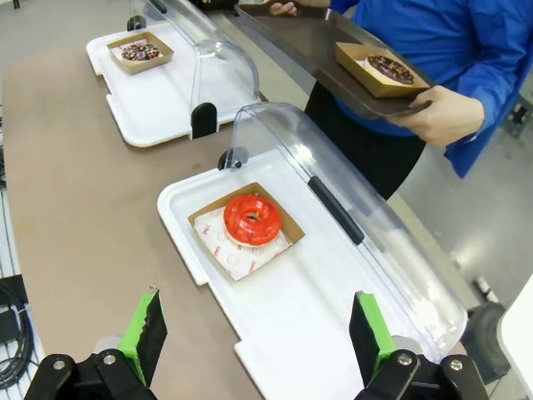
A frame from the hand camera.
- In Hebrew reading order, which of the red donut at <253, 221> or the chocolate donut at <387, 66> would be read last?
A. the red donut
B. the chocolate donut
- A
- If you convert top-origin pixel y to y-up coordinates using y' = height - y, which has the larger y', the red donut at <253, 221> or the chocolate donut at <387, 66>?
A. the chocolate donut
B. the red donut
- A
- If someone pokes the right side of the chocolate donut at <387, 66> from the camera's perspective, does it slide closer or farther with respect to the red donut at <253, 221>?
A. farther
B. closer
- B
